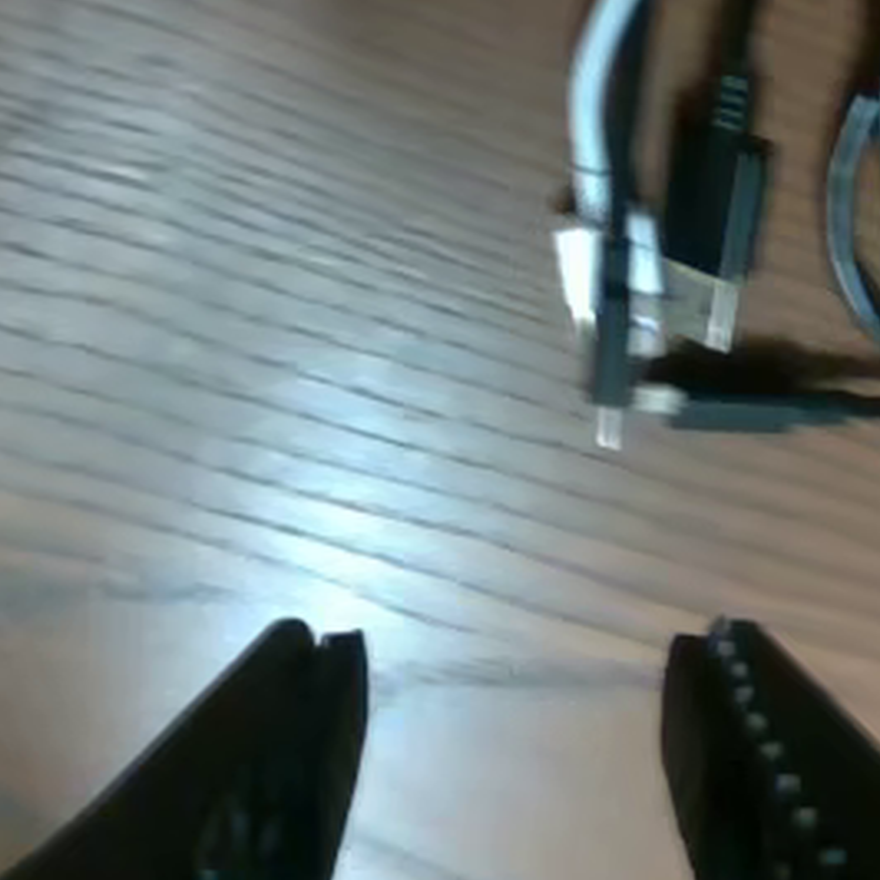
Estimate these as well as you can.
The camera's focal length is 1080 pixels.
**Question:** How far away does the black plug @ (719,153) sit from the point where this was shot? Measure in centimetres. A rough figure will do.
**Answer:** 16 cm

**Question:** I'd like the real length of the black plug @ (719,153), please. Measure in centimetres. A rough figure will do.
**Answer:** 4 cm

